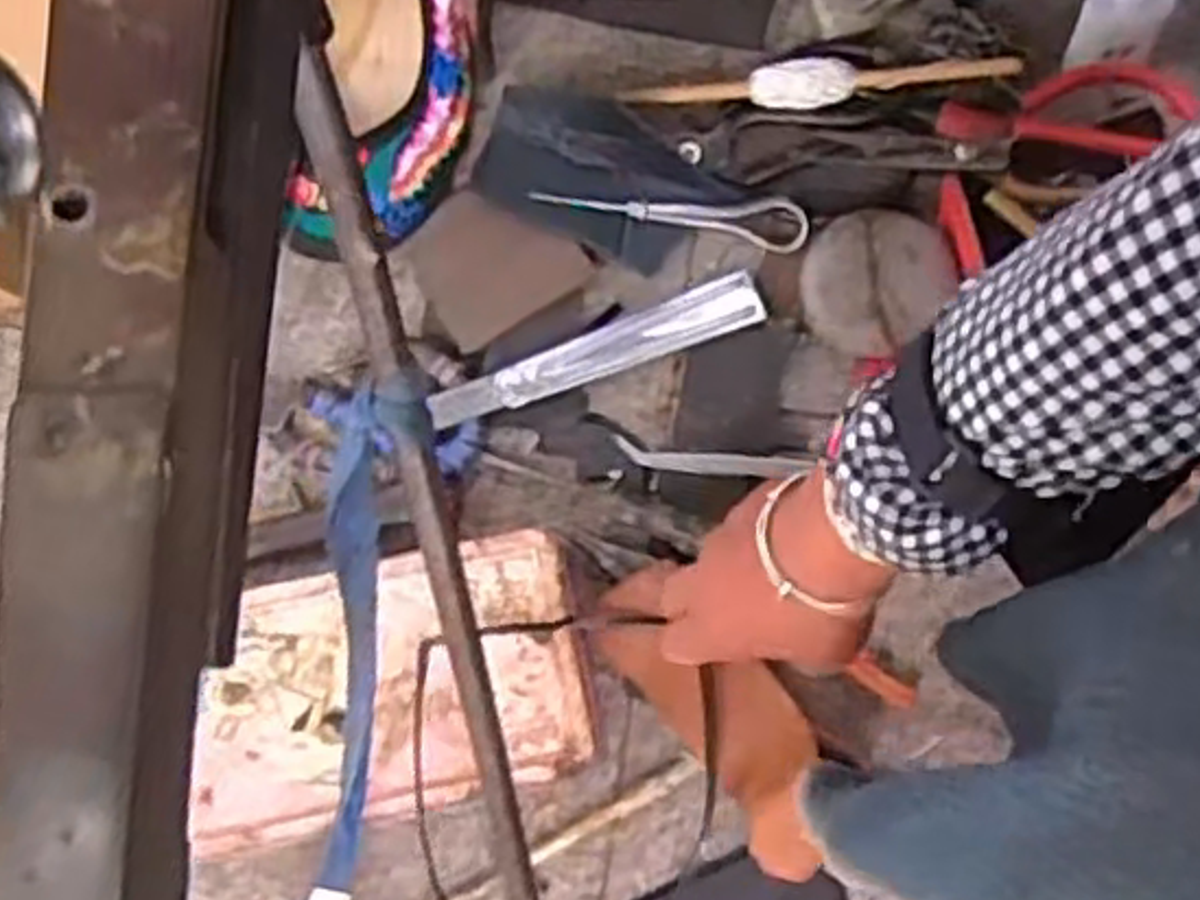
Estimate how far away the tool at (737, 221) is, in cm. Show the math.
Opposite edges: (532, 202), (812, 228)
True span parallel to the image plane ≈ 14.2 cm
Apparent span = √((812 - 532)² + (228 - 202)²) = 281 px
Focal length ≈ 1280 px
Depth = focal length × true span / apparent span = 1280 × 14.2 / 281 = 64.7 cm
